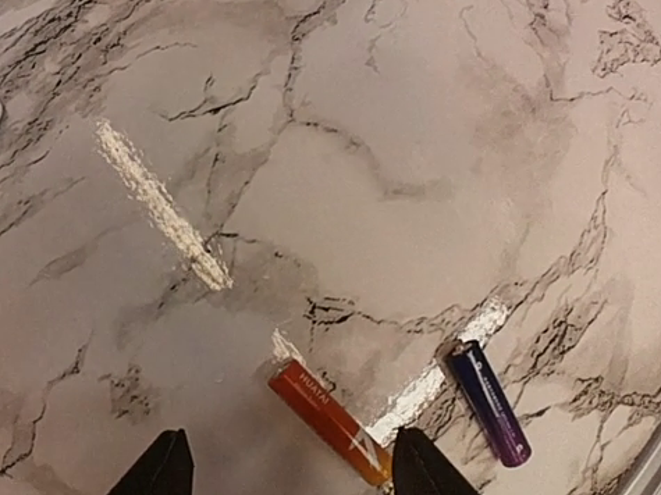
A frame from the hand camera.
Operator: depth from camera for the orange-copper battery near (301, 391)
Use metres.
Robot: Close to 0.116 meters.
